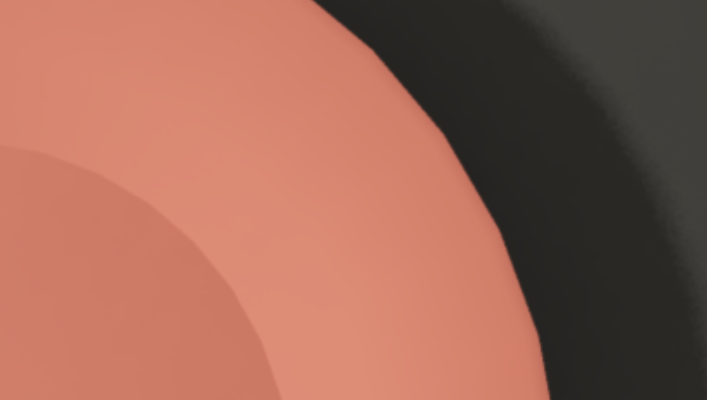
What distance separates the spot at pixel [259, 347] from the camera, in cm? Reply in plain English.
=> The camera depth at the spot at pixel [259, 347] is 28.9cm.
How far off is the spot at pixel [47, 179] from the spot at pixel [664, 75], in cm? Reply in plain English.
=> The spot at pixel [664, 75] and the spot at pixel [47, 179] are 13.5cm apart.
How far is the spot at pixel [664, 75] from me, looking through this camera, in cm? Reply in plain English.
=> As far as I can tell, the spot at pixel [664, 75] is 29.2cm from the camera.
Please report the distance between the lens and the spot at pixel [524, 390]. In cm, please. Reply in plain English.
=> The distance from the camera to the spot at pixel [524, 390] comes out to 26.9cm.
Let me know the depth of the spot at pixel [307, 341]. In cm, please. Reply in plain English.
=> The distance from the camera to the spot at pixel [307, 341] comes out to 28.6cm.
